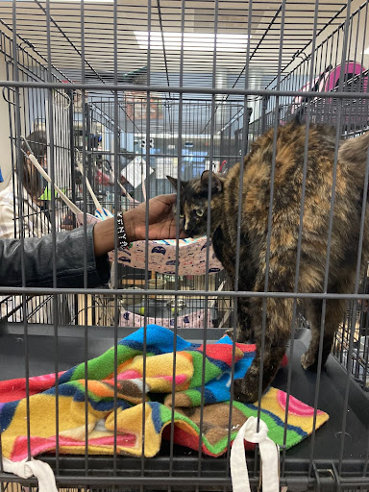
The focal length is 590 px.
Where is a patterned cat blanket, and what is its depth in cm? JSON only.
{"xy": [165, 254], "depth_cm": 140.4}
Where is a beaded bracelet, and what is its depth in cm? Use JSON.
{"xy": [121, 231], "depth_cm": 103.6}
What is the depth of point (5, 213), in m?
1.619
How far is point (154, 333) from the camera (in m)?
1.025
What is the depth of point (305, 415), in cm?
90.4
